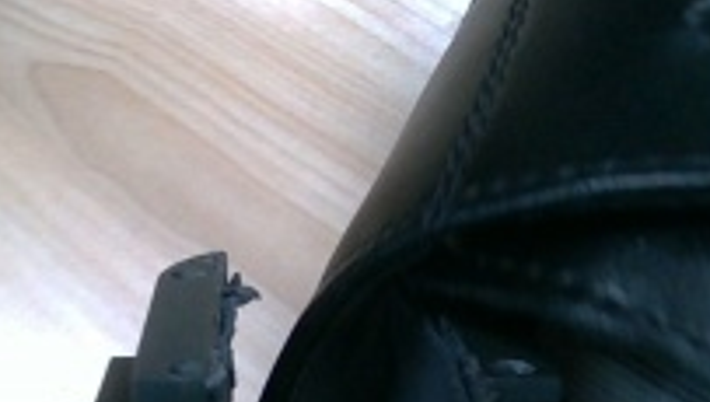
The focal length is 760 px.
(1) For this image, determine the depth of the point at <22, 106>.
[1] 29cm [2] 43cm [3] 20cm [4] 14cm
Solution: [3] 20cm
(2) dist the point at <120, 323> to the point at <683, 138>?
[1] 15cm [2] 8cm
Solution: [1] 15cm
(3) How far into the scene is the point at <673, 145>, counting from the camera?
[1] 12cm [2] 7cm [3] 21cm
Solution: [2] 7cm
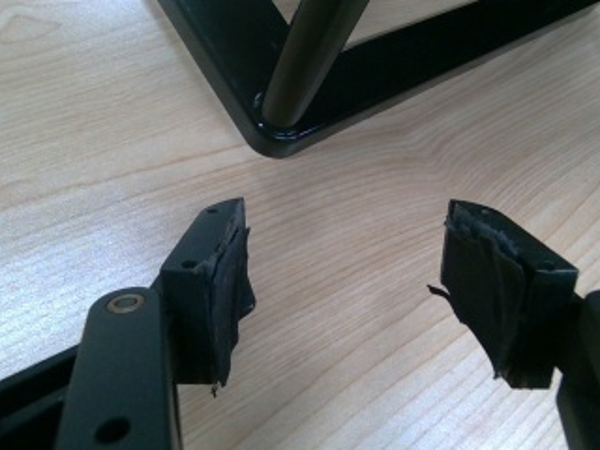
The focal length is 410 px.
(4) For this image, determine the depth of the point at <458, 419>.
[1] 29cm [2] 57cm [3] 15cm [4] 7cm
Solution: [3] 15cm
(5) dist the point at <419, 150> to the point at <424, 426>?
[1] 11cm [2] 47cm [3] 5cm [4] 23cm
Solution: [1] 11cm
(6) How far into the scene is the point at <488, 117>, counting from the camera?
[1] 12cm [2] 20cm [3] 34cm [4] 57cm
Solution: [2] 20cm
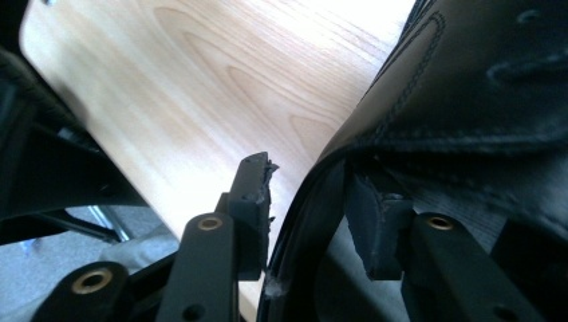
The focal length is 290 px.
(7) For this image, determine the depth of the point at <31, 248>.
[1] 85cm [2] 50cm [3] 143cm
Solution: [3] 143cm
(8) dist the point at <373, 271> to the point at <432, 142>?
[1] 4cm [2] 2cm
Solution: [1] 4cm
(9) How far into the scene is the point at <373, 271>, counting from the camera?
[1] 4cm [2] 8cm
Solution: [2] 8cm
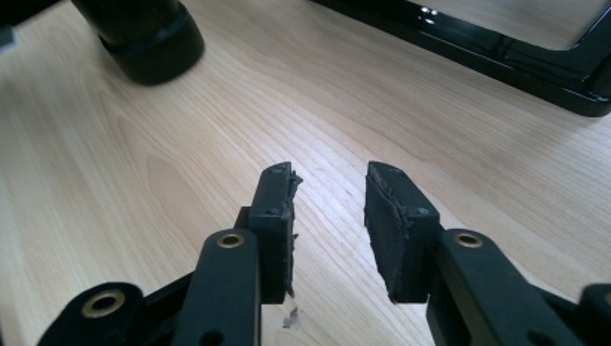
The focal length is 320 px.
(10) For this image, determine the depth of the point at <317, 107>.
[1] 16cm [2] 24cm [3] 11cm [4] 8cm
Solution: [2] 24cm
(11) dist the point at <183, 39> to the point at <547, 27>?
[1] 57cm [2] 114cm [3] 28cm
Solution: [3] 28cm
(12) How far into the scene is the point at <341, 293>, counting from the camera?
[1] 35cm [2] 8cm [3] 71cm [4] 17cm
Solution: [4] 17cm
